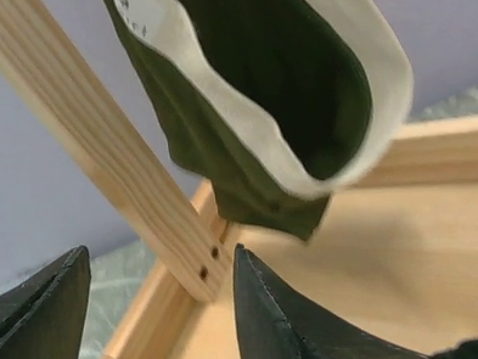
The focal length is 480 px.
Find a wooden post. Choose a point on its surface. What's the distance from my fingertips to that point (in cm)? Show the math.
Where the fingertips would meet: pixel (158, 260), depth ≈ 14.9 cm
Wooden post: pixel (58, 94), depth ≈ 29.1 cm
Ahead = object depth - fingertip depth = 29.1 - 14.9 = 14.2 cm
Right of the fingertips ≈ -6.6 cm
Down from the fingertips ≈ -8.3 cm
Distance = sqrt(ahead^2 + right^2 + down^2) = sqrt(14.2^2 + (-6.6)^2 + (-8.3)^2) = 17.7 cm
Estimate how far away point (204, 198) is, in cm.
41.5
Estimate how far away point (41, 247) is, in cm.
57.5
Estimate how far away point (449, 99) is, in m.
0.419
